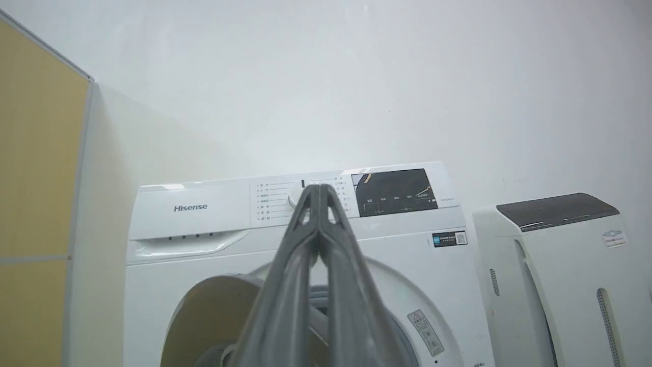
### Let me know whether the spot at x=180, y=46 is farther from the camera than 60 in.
no

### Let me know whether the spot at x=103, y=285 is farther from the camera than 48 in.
no

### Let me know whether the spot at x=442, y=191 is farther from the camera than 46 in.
no

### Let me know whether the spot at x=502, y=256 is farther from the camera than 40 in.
no

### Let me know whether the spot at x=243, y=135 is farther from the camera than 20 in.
yes

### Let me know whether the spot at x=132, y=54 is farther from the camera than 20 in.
yes

